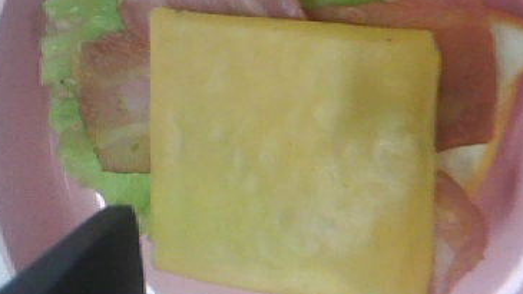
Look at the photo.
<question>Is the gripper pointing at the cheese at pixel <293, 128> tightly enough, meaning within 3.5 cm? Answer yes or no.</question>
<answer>yes</answer>
